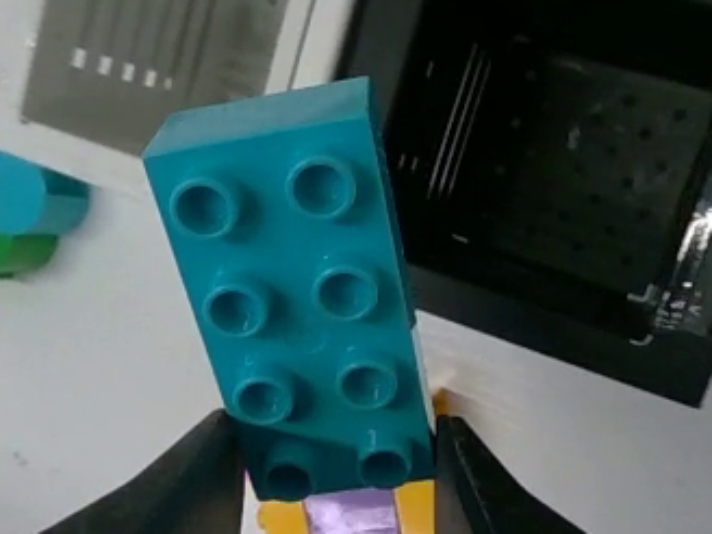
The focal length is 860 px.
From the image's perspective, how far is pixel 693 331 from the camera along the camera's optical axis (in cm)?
19.0

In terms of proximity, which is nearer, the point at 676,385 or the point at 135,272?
the point at 676,385

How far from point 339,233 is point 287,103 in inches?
0.84

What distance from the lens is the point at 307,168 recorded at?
0.383 ft

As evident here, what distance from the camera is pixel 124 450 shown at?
39.7 cm

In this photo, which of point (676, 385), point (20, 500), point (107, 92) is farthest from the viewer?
point (20, 500)

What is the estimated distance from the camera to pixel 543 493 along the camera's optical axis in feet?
1.088

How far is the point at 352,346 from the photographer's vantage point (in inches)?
5.14

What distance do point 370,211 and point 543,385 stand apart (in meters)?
0.228

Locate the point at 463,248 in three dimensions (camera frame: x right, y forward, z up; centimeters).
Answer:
(3.7, 29.7, 0.6)

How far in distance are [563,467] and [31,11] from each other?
244mm

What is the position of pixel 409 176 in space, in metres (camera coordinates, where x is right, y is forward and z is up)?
(0.015, 0.242, 0.025)

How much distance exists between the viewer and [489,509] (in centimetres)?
9.7

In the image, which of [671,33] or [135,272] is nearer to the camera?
[671,33]

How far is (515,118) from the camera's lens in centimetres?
30.9

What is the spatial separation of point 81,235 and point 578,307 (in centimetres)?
25.7

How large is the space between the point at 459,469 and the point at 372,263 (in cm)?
3.2

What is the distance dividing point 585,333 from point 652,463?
14.6 centimetres

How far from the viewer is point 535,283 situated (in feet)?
0.816

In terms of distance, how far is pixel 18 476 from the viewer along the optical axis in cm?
41.9

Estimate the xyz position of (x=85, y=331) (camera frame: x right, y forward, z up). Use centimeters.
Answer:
(-12.7, 40.1, -3.0)

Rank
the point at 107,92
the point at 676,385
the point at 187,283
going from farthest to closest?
the point at 107,92, the point at 676,385, the point at 187,283

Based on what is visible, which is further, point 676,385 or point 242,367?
point 676,385
